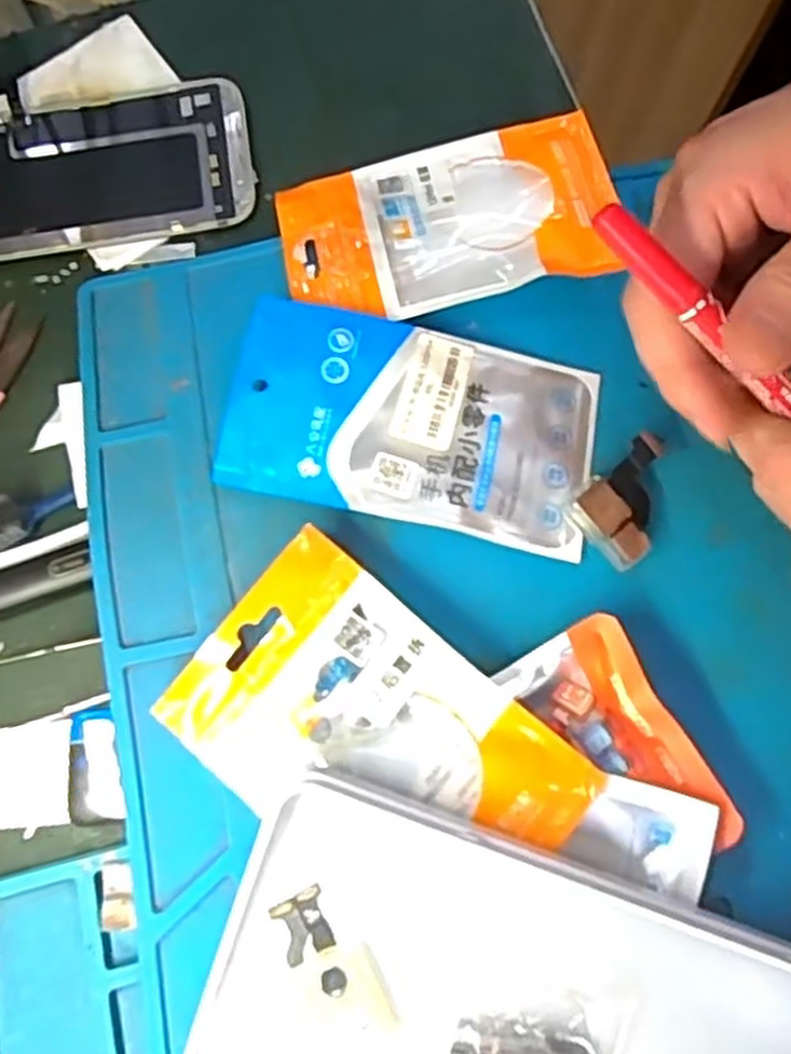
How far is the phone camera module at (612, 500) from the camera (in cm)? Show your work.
Edges: (664, 445), (582, 532)
Real size ≈ 4.0 cm
Size in pixels = sqrt((664 - 582)^2 + (532 - 445)^2) = 120 px
Focal length ≈ 860 px
Distance from the camera = focal length * real size / size in pixels = 860 * 4.0 / 120 = 28.7 cm
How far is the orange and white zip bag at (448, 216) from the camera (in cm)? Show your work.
Edges: (285, 271), (617, 191)
Real size ≈ 12.6 cm
Size in pixels = sqrt((617 - 285)^2 + (271 - 191)^2) = 342 px
Distance from the camera = focal length * real size / size in pixels = 860 * 12.6 / 342 = 31.7 cm
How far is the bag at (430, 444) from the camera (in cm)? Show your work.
Edges: (227, 391), (592, 471)
Real size ≈ 12.7 cm
Size in pixels = sqrt((592 - 227)^2 + (471 - 391)^2) = 374 px
Distance from the camera = focal length * real size / size in pixels = 860 * 12.7 / 374 = 29.2 cm
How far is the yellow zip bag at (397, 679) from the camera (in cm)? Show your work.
Edges: (253, 584), (563, 848)
Real size ≈ 12.2 cm
Size in pixels = sqrt((563 - 253)^2 + (848 - 584)^2) = 407 px
Distance from the camera = focal length * real size / size in pixels = 860 * 12.2 / 407 = 25.8 cm
